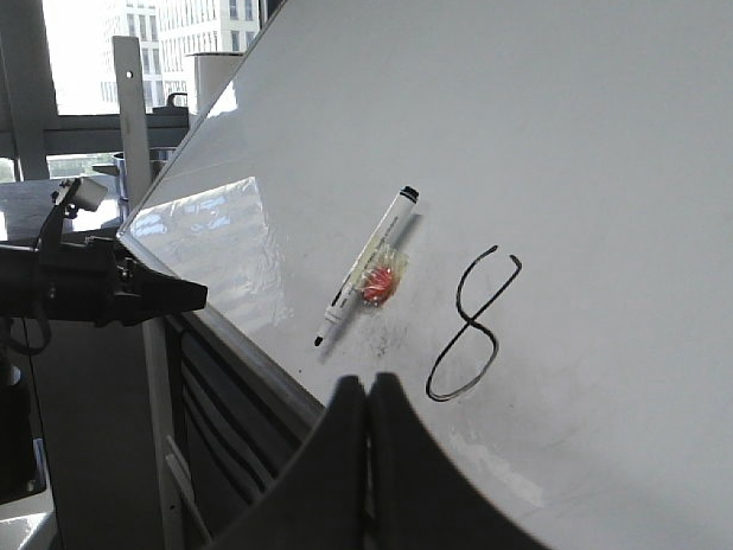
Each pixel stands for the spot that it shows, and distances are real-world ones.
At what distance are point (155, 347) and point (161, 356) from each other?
1.9cm

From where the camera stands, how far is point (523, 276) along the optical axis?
0.359 m

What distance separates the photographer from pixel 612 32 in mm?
399

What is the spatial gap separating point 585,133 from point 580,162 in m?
0.023

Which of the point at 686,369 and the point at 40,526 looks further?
the point at 40,526

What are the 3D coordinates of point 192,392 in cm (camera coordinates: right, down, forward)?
(-23.7, 16.1, 80.1)

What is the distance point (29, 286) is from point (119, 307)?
0.211 ft

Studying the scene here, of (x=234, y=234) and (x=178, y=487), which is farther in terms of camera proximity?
(x=178, y=487)

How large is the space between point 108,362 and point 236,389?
445 mm

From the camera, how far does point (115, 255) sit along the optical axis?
490 mm

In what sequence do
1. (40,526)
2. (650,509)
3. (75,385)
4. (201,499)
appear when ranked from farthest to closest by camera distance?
(75,385)
(201,499)
(40,526)
(650,509)

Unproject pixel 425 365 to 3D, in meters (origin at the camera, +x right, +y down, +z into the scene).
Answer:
(0.038, 0.059, 0.378)

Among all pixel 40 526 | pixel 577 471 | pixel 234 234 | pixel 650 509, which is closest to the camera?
pixel 650 509

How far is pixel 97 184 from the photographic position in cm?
46.8

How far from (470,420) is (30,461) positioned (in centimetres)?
38.0

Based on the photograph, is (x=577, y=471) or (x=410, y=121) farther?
(x=410, y=121)

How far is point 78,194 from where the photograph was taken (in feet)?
1.501

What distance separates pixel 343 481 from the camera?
0.076 meters

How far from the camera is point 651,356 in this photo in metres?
0.285

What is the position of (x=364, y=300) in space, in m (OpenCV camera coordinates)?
(-0.001, 0.020, 0.446)

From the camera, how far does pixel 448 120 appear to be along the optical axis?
0.483m

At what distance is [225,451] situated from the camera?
715 millimetres

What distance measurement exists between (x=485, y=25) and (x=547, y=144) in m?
0.173
